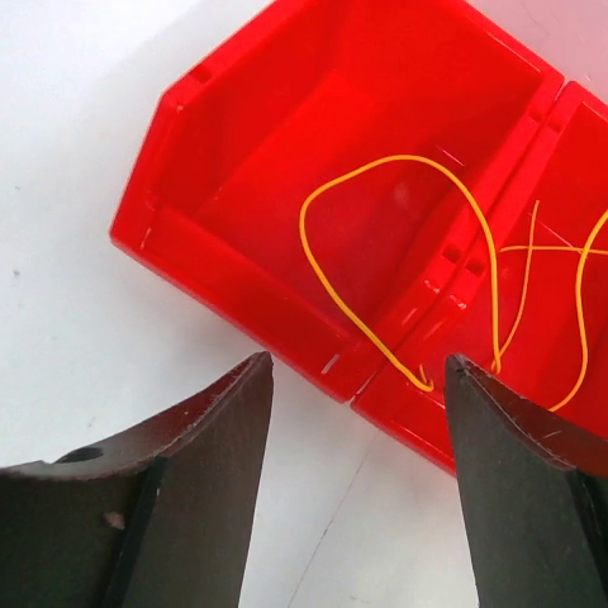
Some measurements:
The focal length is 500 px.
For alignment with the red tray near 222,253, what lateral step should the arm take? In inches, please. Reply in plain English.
The off-center distance of the red tray near 222,253 from the gripper centerline is 2.1 inches to the left.
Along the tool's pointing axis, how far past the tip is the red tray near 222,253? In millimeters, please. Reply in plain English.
The approach-axis offset between the TCP and the red tray near 222,253 is 59 millimeters.
